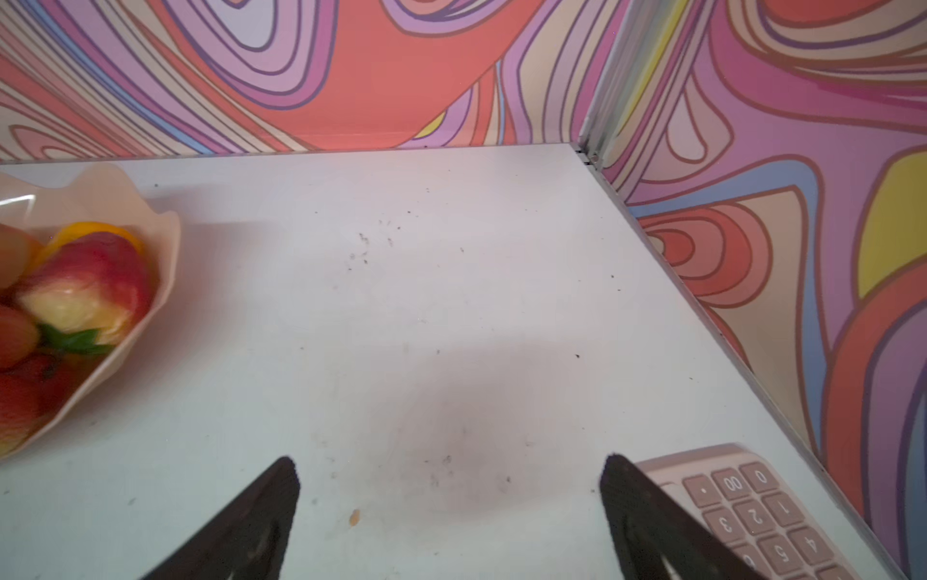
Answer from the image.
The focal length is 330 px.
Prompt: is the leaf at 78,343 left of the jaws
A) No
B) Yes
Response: B

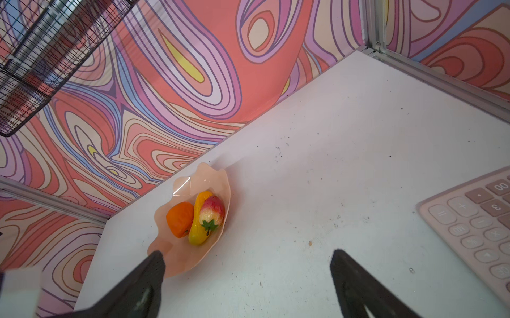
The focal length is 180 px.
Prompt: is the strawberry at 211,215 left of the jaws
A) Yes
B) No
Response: A

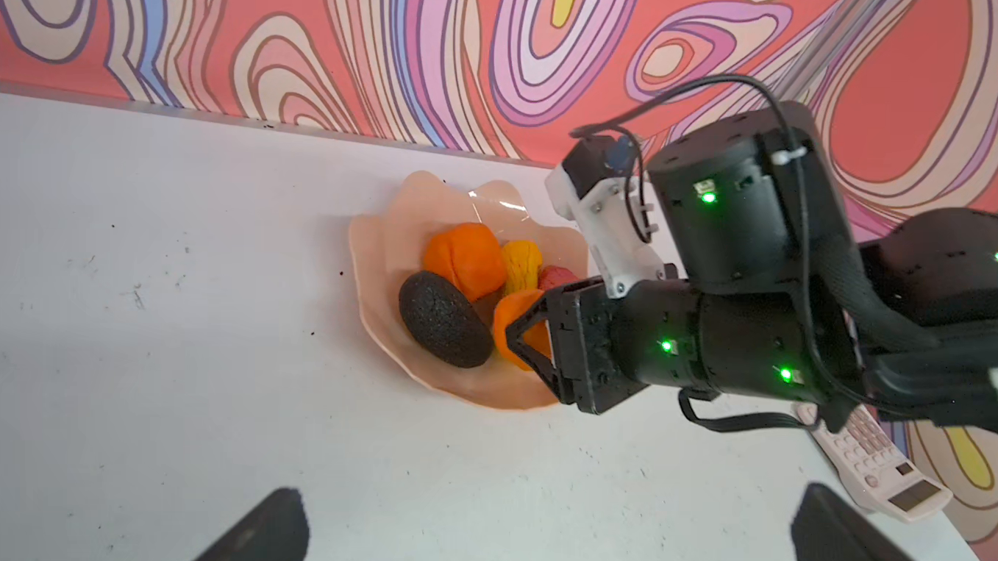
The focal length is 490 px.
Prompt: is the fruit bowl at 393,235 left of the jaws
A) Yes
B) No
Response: A

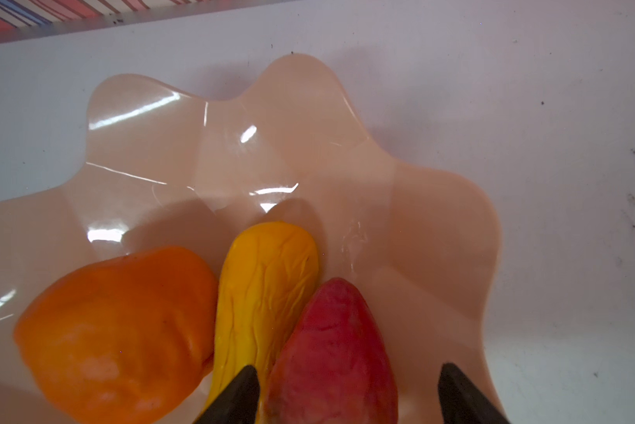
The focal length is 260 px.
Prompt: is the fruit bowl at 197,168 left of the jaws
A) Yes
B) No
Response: A

